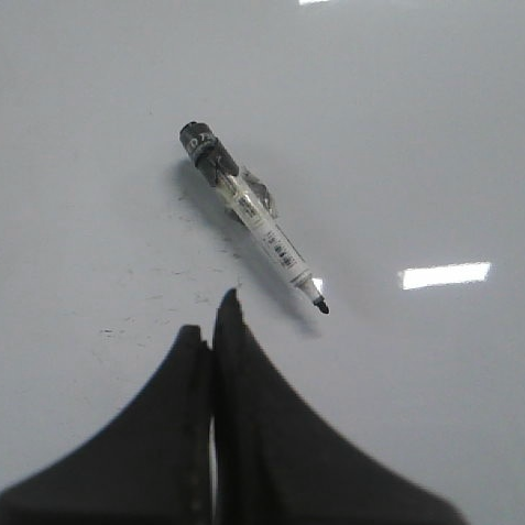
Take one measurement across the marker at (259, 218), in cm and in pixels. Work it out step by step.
Physical span ≈ 13.1 cm
Edge pixels: (186, 125), (324, 299)
Span in pixels = √((324 − 186)² + (299 − 125)²) = 222 px
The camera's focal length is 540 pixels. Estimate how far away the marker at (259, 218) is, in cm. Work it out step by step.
Depth = focal length × physical span ÷ span in pixels = 540 × 13.1 ÷ 222 = 31.9 cm
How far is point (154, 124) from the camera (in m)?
0.358
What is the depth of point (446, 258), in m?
0.323
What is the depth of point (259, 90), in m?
0.355
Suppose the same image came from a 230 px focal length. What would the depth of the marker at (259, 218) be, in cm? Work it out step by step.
Depth = focal length × physical span ÷ span in pixels = 230 × 13.1 ÷ 222 = 13.6 cm
